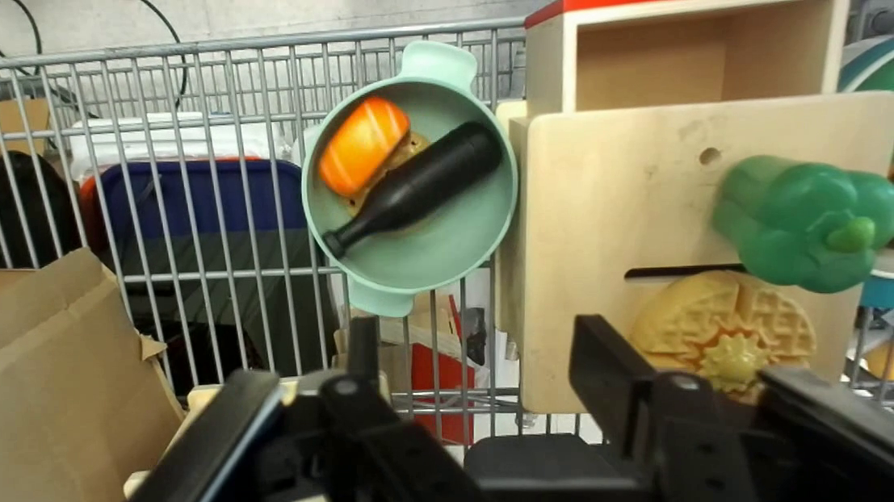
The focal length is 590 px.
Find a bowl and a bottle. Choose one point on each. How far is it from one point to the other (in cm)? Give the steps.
Bowl: at (457, 252), depth ~ 35.6 cm
Bottle: at (418, 186), depth ~ 32.6 cm
Gap across the image ~ 4.3 cm
Depth gap = 35.6 - 32.6 = 3.0 cm
Total distance = sqrt(gap across the image**2 + depth gap**2) = sqrt(4.3**2 + 3.0**2) = 5.2 cm
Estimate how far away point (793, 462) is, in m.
0.112
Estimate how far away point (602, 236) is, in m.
0.268
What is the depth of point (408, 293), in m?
0.341
